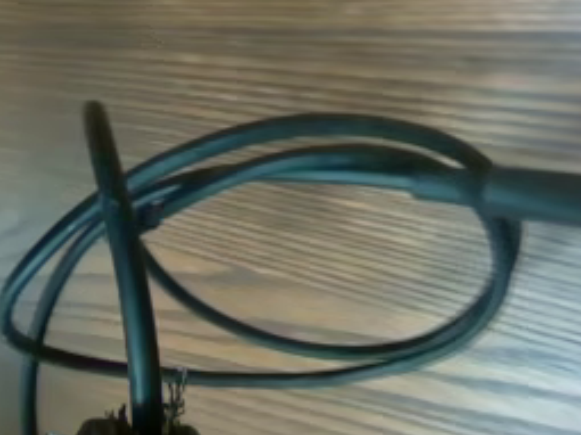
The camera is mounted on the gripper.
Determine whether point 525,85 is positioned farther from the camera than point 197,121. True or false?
False.

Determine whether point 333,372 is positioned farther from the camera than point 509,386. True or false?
True.

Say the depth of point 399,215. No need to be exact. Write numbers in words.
Twenty-three centimetres.

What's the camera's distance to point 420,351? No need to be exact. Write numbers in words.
Twenty-five centimetres.

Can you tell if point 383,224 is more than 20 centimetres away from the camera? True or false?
True.

